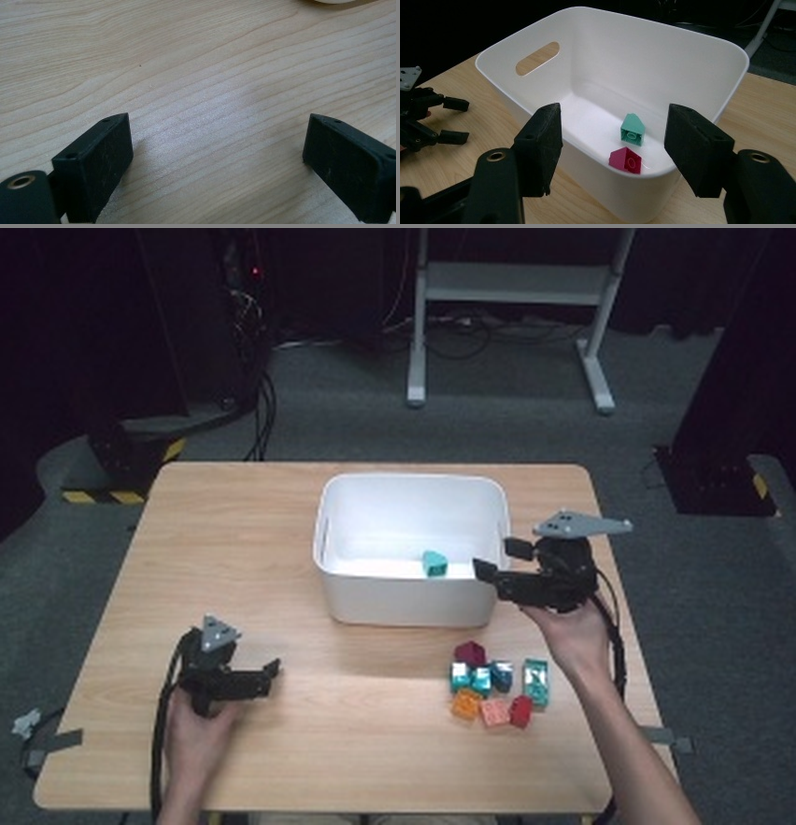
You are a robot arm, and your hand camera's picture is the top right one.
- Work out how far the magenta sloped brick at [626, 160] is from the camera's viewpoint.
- about 25.6 centimetres
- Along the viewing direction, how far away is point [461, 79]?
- about 48.4 centimetres
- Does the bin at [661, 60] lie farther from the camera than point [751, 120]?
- no
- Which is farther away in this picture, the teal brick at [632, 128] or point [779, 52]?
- point [779, 52]
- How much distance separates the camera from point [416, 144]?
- about 28.4 centimetres
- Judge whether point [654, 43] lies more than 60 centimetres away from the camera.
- no
